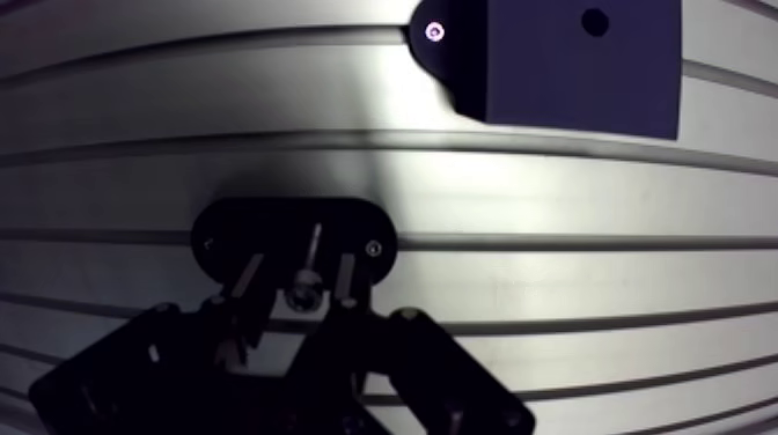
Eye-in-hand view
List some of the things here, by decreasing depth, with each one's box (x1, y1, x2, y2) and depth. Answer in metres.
black oval plate: [191, 198, 397, 289], 0.209 m
metal bolt: [425, 22, 445, 43], 0.180 m
dark purple box: [411, 0, 682, 139], 0.126 m

